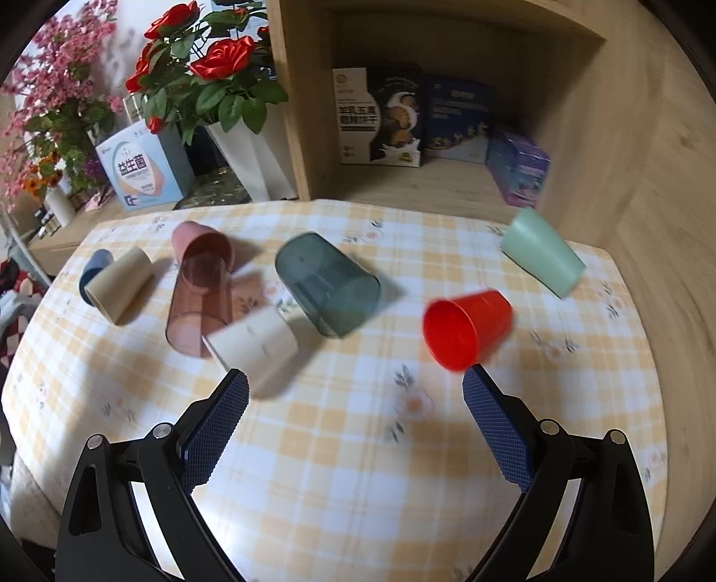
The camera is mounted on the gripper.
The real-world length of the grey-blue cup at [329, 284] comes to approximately 112 mm.
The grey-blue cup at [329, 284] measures 64 mm across.
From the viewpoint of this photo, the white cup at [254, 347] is 209 mm away.
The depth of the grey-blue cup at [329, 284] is 230 mm.
